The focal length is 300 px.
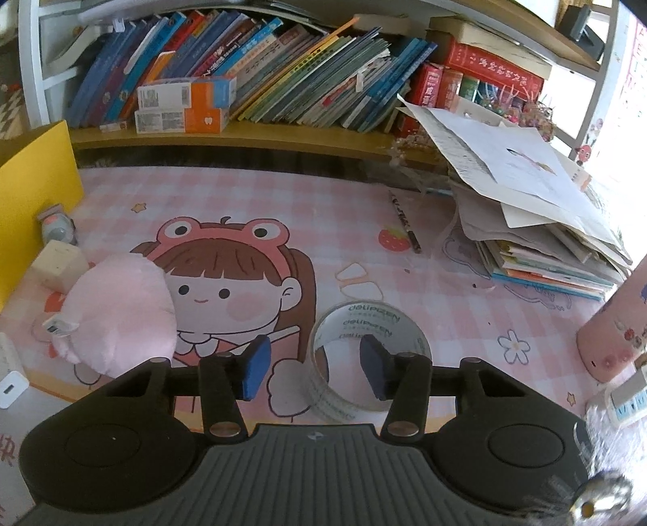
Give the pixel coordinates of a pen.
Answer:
(404,222)

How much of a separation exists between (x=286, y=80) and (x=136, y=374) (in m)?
0.443

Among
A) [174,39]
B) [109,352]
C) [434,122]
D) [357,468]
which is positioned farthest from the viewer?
[174,39]

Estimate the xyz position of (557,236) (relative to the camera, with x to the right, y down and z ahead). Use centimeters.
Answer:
(27.9, -3.8, 25.9)

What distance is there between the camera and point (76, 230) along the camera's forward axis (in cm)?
27.9

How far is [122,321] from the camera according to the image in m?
0.135

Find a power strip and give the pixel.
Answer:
(630, 401)

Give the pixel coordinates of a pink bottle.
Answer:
(614, 336)

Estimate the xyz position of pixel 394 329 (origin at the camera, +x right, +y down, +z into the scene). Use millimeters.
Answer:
(56, 41, 200)

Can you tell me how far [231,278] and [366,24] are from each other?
40.3cm

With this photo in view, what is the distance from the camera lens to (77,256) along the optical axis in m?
0.222

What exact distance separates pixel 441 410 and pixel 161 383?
0.665ft

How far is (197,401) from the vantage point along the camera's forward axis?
0.183 metres

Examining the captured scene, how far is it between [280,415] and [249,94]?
436 millimetres

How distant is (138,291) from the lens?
5.86 inches

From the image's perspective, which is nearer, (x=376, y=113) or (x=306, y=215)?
(x=306, y=215)

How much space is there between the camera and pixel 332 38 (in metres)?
0.339

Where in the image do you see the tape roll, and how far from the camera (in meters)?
(368,323), 0.219 meters

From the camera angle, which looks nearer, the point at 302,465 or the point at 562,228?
the point at 302,465

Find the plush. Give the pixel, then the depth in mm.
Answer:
(121, 312), 136 mm

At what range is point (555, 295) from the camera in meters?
0.303

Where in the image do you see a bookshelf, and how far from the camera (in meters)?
(283, 81), 0.388 meters

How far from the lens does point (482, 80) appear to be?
385 millimetres
